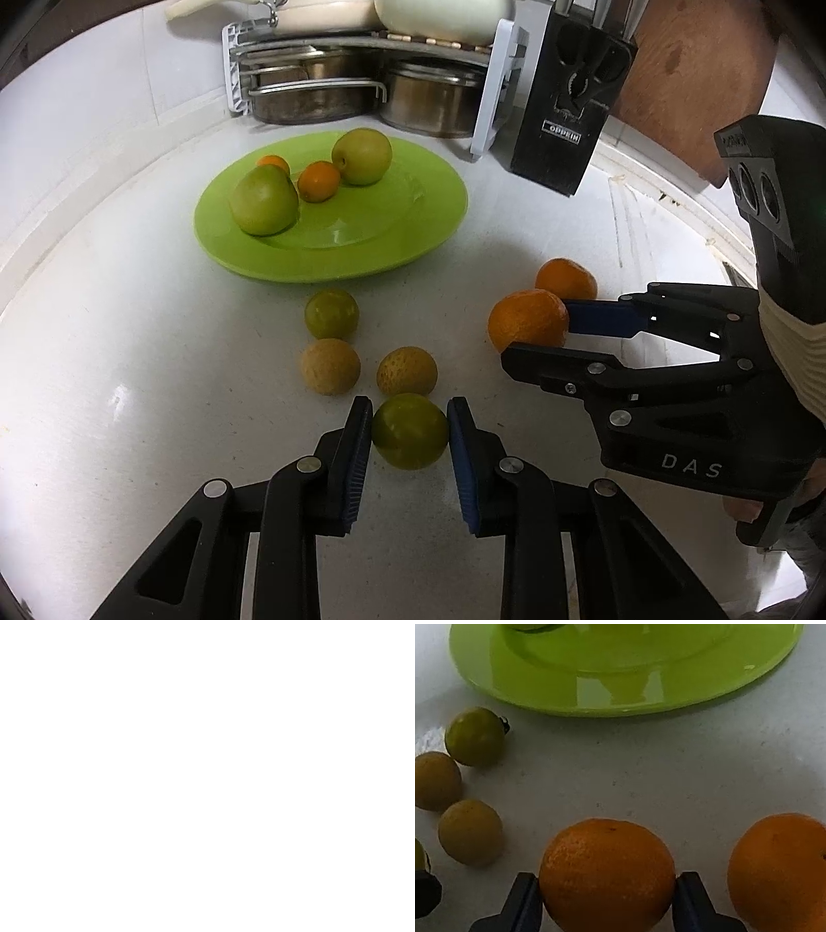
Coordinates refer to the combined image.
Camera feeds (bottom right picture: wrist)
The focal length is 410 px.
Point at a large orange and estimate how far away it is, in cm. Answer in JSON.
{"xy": [607, 881], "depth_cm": 10.5}
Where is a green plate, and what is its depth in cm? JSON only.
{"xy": [759, 648], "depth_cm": 18.5}
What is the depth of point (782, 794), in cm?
15.8
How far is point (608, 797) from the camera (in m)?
0.169
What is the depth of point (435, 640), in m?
0.267
